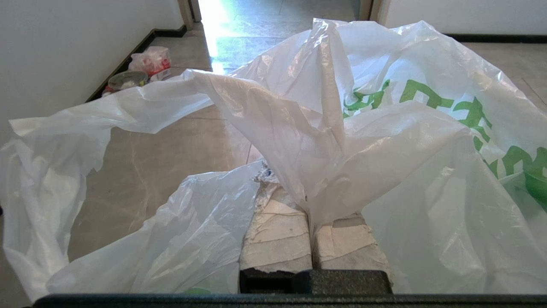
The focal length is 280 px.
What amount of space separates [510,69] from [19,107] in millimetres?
2132

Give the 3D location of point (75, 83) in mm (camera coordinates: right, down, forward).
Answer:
(-853, -301, 1171)

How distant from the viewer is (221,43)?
167.3 centimetres

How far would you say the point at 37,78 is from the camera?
3.285 ft

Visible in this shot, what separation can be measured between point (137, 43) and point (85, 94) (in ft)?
1.708

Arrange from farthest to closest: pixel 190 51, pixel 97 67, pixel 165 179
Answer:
pixel 190 51 → pixel 97 67 → pixel 165 179

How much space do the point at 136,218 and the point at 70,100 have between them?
0.662m

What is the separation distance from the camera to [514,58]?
4.762 ft

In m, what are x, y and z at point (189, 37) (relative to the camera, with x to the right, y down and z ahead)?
(-0.546, -0.746, 1.755)

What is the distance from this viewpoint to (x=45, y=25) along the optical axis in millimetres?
1021

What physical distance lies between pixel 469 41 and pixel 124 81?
6.154 ft

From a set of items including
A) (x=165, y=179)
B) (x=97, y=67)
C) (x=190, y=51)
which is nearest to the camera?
(x=165, y=179)

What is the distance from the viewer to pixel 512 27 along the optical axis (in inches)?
59.44

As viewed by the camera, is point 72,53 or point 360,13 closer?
point 72,53

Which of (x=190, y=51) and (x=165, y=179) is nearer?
(x=165, y=179)

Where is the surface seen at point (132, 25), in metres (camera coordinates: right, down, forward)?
(-0.795, -0.719, 1.529)

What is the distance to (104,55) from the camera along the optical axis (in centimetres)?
133.4

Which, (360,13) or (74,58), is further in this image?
(360,13)

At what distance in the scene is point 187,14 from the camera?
5.812 ft

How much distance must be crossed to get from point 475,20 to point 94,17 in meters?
1.953

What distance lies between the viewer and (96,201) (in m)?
0.916

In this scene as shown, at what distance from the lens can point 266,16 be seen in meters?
1.950

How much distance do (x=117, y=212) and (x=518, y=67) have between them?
6.306 feet
